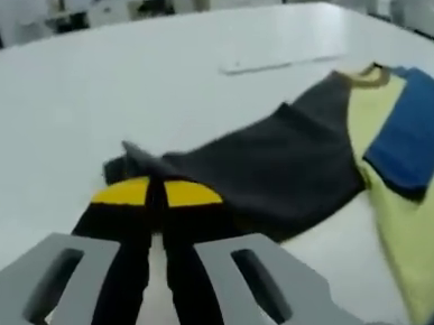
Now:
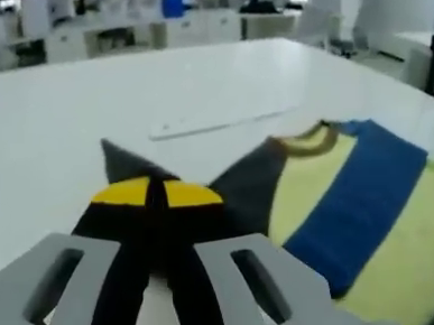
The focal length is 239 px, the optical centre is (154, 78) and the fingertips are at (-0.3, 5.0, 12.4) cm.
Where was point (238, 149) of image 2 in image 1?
[306, 81]
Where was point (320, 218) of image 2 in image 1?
[389, 134]
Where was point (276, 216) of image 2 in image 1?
[353, 129]
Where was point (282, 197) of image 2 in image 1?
[354, 116]
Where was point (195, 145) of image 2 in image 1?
[266, 78]
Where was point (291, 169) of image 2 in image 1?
[357, 96]
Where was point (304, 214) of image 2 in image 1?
[376, 130]
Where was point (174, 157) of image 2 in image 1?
[248, 89]
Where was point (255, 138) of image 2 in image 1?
[318, 73]
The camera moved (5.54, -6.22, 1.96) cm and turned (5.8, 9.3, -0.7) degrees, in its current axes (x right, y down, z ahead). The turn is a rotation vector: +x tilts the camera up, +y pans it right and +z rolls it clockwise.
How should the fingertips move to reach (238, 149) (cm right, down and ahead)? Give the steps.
In image 1: (306, 81)
Lens distortion: too large to triangulate
Depth by eye: about 31.5 cm
Right of the camera: about 12.0 cm
Down from the camera: about 10.2 cm
Offset = (right, down, depth) - fingertips = (12.0, 10.2, 31.5) - (-0.3, 5.0, 12.4) = (12.3, 5.2, 19.1) cm
Is that point where the fingertips would close? no
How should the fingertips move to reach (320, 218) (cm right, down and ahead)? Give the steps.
In image 1: (389, 134)
Lens distortion: too large to triangulate
Depth by eye: about 16.6 cm
Right of the camera: about 17.0 cm
Down from the camera: about 14.3 cm
Offset = (right, down, depth) - fingertips = (17.0, 14.3, 16.6) - (-0.3, 5.0, 12.4) = (17.3, 9.3, 4.2) cm
Is that point where the fingertips would close? no
